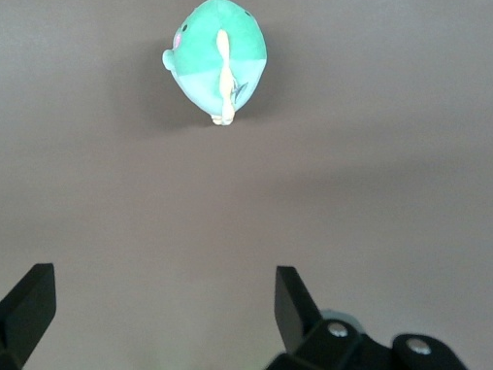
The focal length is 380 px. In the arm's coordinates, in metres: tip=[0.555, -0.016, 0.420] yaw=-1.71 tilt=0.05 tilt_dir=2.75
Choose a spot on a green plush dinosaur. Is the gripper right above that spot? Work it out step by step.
Green plush dinosaur: at (219, 60)
Spot straight below the gripper: (187, 132)
Gap right in the picture ~ 0.038 m
Gap up in the picture ~ 0.101 m
Picture right, in the arm's axes = (cos(yaw), sin(yaw)) = (cos(-1.71), sin(-1.71)) = (-0.139, -0.990)
Picture up, in the arm's axes = (-sin(yaw), cos(yaw)) = (0.990, -0.139)
Move = gap right * picture right + gap up * picture up = 0.038 * (-0.139, -0.990) + 0.101 * (0.990, -0.139) = (0.095, -0.052) m
Target = tip + move = (0.555, -0.016) + (0.095, -0.052) = (0.650, -0.068) m
Length of the move = sqrt(0.095**2 + (-0.052)**2) = 0.108 m
Lined up (within 0.02 m)? 0.108 >= 0.02, so no
